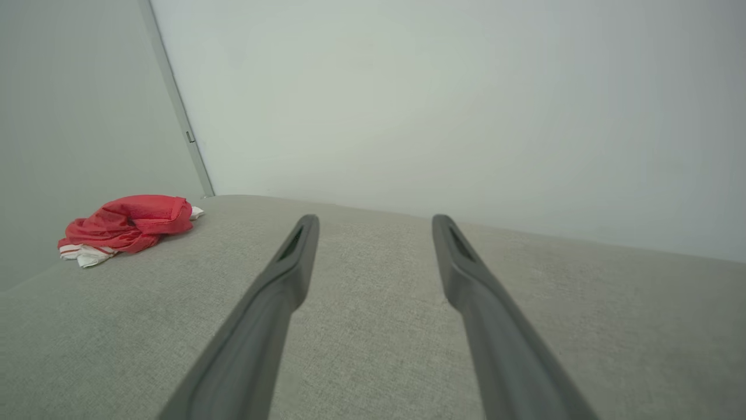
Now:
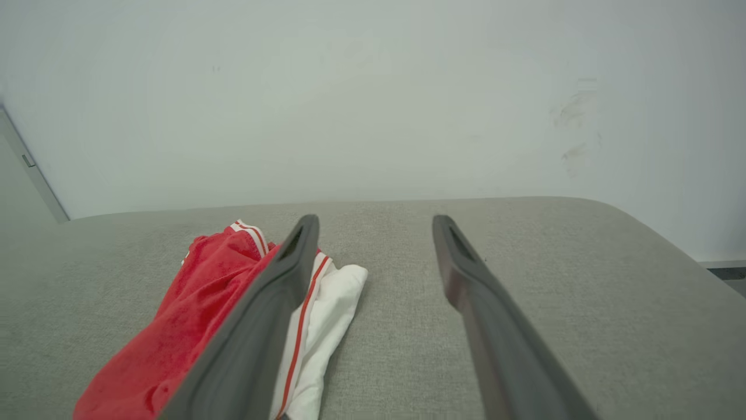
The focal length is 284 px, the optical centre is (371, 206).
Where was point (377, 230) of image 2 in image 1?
[552, 279]
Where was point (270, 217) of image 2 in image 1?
[407, 232]
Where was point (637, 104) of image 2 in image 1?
out of view
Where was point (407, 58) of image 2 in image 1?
[597, 59]
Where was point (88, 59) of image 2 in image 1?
[251, 51]
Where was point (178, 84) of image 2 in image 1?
[326, 79]
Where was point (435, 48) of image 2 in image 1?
[641, 49]
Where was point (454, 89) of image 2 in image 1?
[657, 103]
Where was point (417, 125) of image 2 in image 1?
[592, 143]
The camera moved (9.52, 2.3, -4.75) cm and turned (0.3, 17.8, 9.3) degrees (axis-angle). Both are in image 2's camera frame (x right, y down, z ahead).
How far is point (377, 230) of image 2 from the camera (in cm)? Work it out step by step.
Same point in image 1: (552, 279)
Lens distortion: small
With the camera's turn undone = (552, 279) rotated by (-0.3, -17.8, -9.3) degrees = (454, 251)
Disparity in x = 454 - 377 = 77 px
Pixels from centre = 454 - 371 = 83 px
Depth = (focal length · move right - pixels from centre · move ahead) / disparity = (284 · 9.52 - 83 · (-4.75)) / 77 = (2703.68 - (-394.25)) / 77 = 3097.93 / 77 = 40.2 cm
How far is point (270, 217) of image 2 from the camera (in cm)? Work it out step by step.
Same point in image 1: (407, 232)
Lens distortion: small
With the camera's turn undone = (407, 232) rotated by (-0.3, -17.8, -9.3) degrees = (322, 235)
Disparity in x = 322 - 270 = 52 px
Pixels from centre = 322 - 371 = -49 px
Depth = (focal length · move right - pixels from centre · move ahead) / disparity = (284 · 9.52 - (-49) · (-4.75)) / 52 = (2703.68 - 232.75) / 52 = 2470.93 / 52 = 47.5 cm
